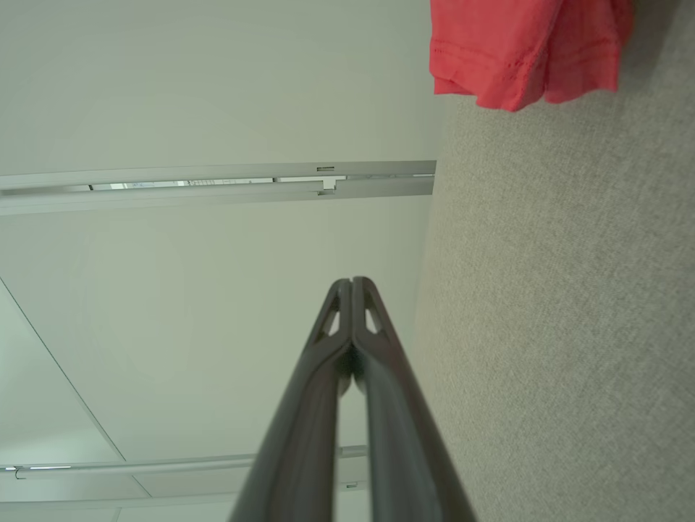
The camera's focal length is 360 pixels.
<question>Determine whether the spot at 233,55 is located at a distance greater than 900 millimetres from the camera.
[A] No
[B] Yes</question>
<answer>[A]</answer>
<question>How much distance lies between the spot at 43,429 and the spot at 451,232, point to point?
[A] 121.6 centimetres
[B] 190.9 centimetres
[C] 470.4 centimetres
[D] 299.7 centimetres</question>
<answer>[A]</answer>
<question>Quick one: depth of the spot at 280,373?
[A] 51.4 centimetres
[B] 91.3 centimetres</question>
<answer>[B]</answer>
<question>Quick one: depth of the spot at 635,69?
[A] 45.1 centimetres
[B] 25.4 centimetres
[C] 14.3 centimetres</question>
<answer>[C]</answer>
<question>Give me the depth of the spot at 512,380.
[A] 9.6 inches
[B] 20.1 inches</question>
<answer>[A]</answer>
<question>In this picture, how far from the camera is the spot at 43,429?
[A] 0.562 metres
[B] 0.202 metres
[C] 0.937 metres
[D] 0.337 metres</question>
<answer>[C]</answer>
